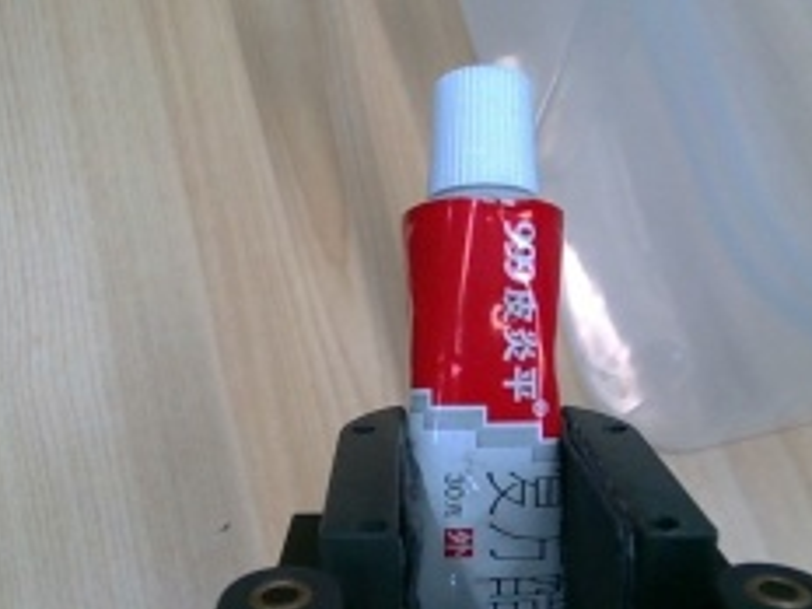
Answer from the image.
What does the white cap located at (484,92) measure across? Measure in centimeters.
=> Maybe 1.3 centimeters.
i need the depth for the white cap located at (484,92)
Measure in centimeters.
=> 9.7 centimeters or so.
